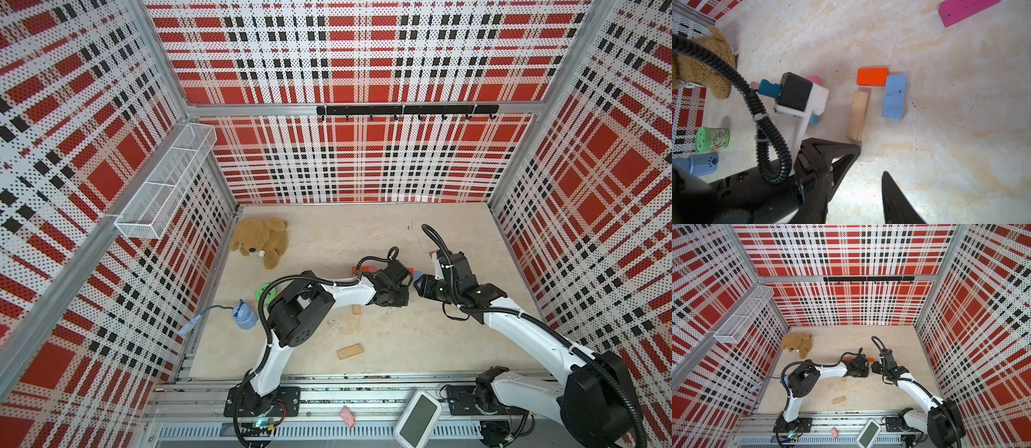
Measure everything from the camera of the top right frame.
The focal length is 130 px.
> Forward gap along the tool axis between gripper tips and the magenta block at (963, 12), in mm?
136 mm
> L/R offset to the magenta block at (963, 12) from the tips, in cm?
right by 14.1 cm
